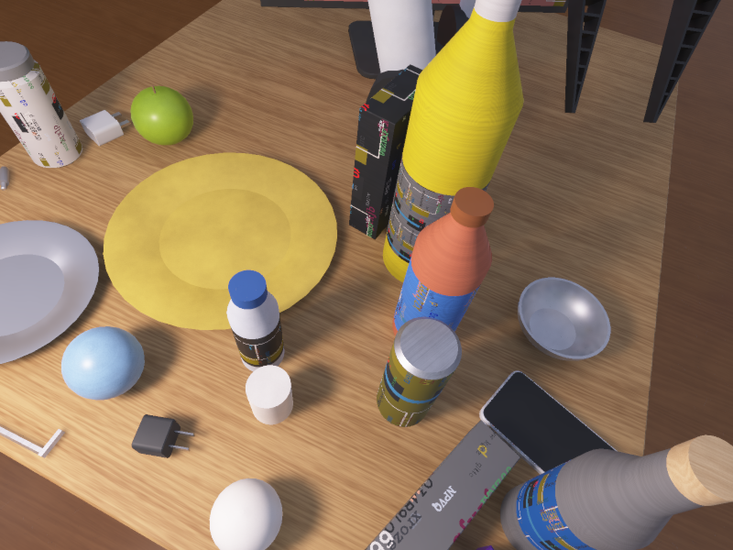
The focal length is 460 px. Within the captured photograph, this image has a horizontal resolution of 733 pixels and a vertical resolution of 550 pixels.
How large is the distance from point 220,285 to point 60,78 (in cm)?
167.5

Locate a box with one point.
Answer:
(380, 152)

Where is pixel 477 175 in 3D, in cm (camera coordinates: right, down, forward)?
(9.7, -8.6, 39.8)

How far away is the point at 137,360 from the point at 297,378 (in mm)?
149

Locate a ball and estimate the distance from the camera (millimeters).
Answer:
[103,363], 394 millimeters

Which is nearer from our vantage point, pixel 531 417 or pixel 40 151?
pixel 531 417

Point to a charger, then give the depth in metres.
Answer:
(158, 436), 0.397 metres

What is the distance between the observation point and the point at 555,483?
0.322m

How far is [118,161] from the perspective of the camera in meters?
0.609

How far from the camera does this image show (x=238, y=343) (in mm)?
420

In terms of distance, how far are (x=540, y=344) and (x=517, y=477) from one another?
0.433 ft

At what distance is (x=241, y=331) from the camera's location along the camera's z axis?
391 millimetres

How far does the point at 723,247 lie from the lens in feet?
4.941

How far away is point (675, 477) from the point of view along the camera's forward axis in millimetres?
230

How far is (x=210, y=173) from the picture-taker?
59.8 cm

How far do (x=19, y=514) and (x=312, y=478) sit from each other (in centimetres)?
87.1

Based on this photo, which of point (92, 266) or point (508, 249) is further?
point (508, 249)

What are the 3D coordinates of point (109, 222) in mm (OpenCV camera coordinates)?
(-300, -62, 535)

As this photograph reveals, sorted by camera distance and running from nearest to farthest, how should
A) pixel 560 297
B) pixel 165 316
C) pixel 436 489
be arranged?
pixel 436 489, pixel 165 316, pixel 560 297

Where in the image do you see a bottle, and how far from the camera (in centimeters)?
(255, 321), 38.4 centimeters

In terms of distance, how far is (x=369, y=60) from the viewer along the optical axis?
0.777 m
